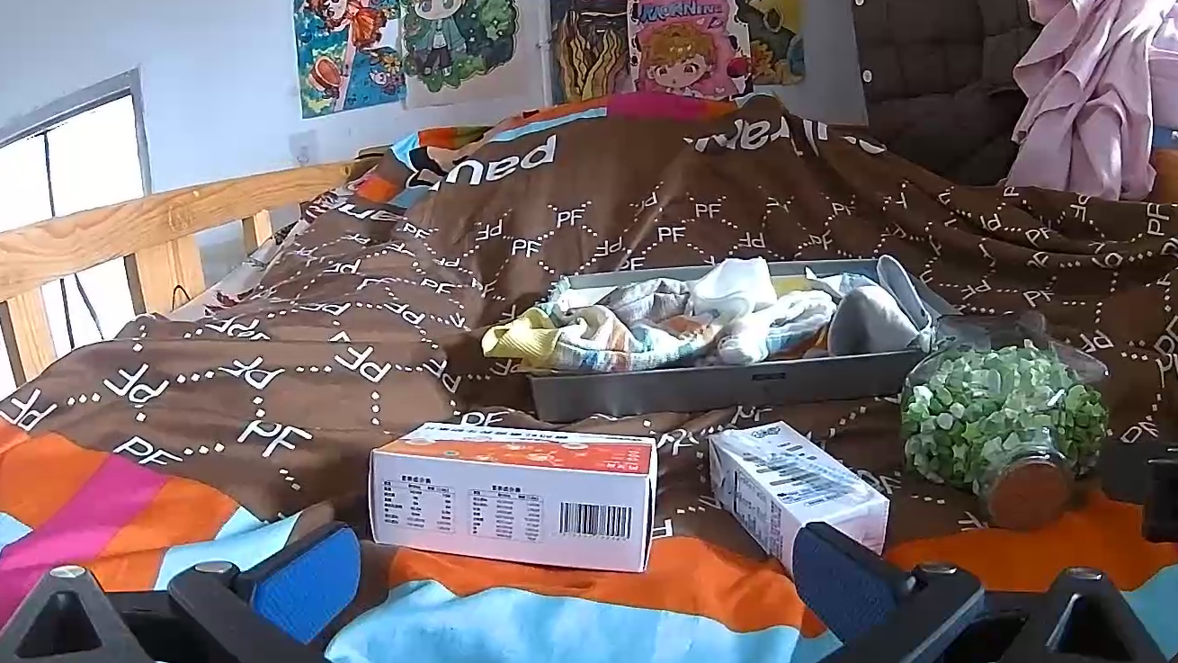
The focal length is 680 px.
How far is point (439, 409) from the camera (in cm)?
47.0
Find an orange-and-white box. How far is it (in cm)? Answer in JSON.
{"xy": [514, 497], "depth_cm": 28.7}
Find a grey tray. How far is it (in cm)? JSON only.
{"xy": [711, 381], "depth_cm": 46.0}
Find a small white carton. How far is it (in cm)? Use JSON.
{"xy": [794, 489], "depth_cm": 32.3}
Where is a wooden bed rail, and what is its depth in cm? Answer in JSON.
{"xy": [75, 249], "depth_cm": 48.3}
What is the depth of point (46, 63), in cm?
131.1
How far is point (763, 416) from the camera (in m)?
0.457
